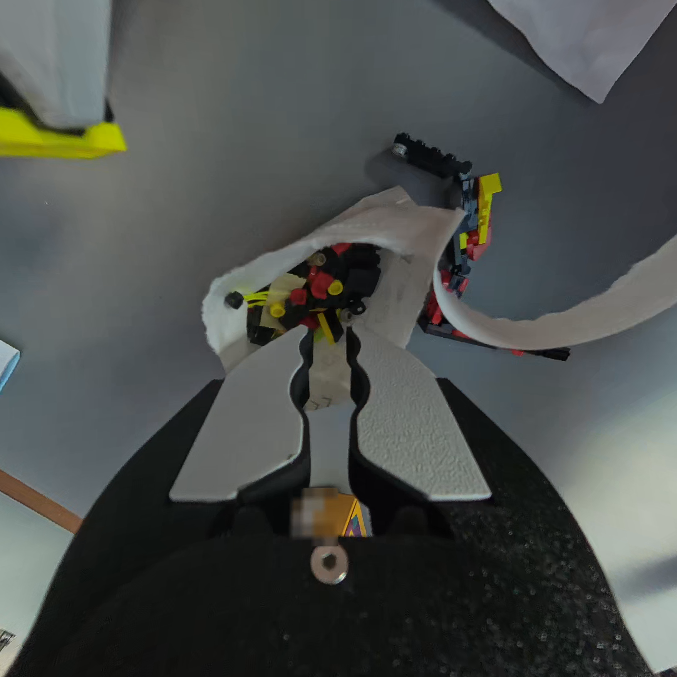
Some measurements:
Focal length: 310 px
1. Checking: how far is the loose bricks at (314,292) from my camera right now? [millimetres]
143mm
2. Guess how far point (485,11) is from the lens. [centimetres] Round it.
15cm
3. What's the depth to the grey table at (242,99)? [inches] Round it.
6in
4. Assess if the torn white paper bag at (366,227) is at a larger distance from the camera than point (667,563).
no
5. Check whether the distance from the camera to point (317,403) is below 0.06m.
no
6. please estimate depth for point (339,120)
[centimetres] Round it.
16cm
